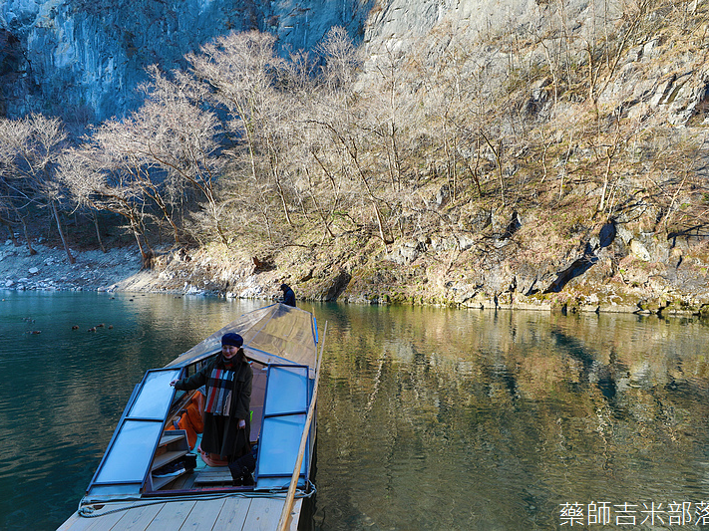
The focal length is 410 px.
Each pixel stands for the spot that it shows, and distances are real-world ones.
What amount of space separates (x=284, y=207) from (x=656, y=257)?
89.5 feet

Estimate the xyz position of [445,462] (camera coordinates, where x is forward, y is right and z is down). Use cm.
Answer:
(669, 149, 324)

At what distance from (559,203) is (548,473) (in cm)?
2577

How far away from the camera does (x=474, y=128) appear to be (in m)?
29.1

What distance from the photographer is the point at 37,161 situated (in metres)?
41.9

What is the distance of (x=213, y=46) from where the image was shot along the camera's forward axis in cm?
4114

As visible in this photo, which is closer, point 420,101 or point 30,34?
point 420,101

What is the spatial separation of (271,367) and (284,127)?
76.2 feet

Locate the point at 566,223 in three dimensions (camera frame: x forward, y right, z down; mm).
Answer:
(26720, 13925, -2741)

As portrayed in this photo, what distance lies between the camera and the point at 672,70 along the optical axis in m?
29.1

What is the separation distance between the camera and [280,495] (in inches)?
187

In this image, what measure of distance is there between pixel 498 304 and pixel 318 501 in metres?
22.9

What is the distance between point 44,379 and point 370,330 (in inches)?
473

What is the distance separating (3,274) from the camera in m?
40.8

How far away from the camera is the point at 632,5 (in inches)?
1301

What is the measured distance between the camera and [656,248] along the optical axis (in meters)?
24.0

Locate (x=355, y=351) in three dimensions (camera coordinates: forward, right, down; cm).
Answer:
(1473, 3, 310)

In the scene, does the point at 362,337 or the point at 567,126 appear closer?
the point at 362,337

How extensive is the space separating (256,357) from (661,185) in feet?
95.0

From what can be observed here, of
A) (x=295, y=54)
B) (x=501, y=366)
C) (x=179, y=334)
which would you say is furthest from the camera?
(x=295, y=54)

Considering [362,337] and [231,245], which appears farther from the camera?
[231,245]

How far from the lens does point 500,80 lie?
131 ft

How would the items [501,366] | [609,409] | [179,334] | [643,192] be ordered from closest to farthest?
[609,409] < [501,366] < [179,334] < [643,192]
